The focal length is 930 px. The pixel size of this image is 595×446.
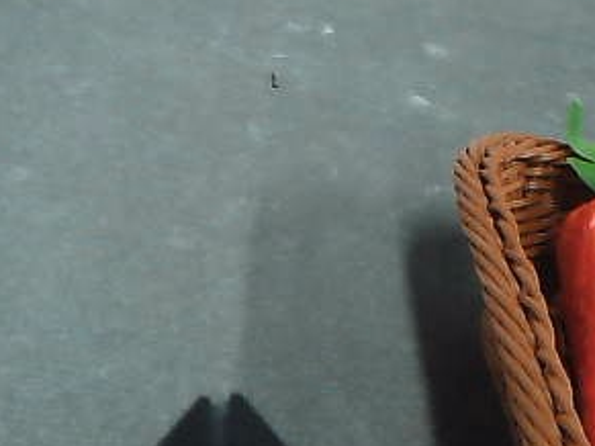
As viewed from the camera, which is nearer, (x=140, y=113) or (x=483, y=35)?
(x=140, y=113)

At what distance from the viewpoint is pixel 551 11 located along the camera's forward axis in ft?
2.198

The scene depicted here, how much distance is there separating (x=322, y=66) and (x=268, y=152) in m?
0.108

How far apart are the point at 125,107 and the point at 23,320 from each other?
0.505 feet

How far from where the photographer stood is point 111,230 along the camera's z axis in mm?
350

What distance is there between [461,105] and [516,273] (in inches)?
10.07

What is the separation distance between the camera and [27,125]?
0.396m

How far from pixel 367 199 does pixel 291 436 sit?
0.484 feet

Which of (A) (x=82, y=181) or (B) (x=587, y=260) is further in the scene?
(A) (x=82, y=181)

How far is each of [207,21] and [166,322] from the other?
25.8 cm

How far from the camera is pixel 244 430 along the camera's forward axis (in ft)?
0.382

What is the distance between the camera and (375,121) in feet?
1.549

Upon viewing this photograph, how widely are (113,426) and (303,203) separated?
151 millimetres

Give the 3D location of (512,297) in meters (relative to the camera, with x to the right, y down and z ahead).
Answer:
(0.058, 0.020, 0.258)

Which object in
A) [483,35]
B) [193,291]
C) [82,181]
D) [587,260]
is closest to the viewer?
[587,260]

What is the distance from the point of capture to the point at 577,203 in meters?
0.335

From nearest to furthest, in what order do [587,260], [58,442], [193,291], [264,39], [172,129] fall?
1. [58,442]
2. [587,260]
3. [193,291]
4. [172,129]
5. [264,39]

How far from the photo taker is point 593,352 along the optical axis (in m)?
0.280

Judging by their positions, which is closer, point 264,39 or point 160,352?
point 160,352

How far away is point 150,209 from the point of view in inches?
14.42

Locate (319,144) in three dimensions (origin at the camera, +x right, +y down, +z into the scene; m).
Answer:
(0.011, -0.038, 0.442)

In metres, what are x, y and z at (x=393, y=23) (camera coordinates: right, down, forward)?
(0.060, -0.126, 0.586)

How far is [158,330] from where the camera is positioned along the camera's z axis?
312 mm
